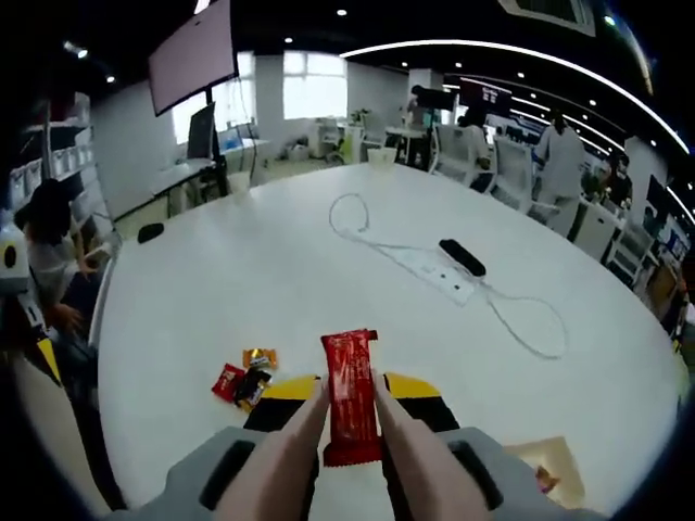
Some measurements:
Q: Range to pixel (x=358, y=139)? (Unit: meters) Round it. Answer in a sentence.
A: The distance between the lens and pixel (x=358, y=139) is 3.41 meters.
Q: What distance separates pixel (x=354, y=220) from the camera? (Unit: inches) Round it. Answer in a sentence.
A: Pixel (x=354, y=220) has a depth from the camera of 21 inches.
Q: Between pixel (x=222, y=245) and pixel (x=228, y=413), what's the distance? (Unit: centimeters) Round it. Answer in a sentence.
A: distance from pixel (x=222, y=245) to pixel (x=228, y=413) is roughly 35 centimeters
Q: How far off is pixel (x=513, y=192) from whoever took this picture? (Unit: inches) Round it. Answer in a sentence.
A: Pixel (x=513, y=192) lies at roughly 49 inches from the camera.
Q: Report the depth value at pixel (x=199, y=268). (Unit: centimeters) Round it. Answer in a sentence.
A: The distance between the lens and pixel (x=199, y=268) is 38 centimeters.
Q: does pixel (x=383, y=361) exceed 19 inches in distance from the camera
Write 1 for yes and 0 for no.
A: 0
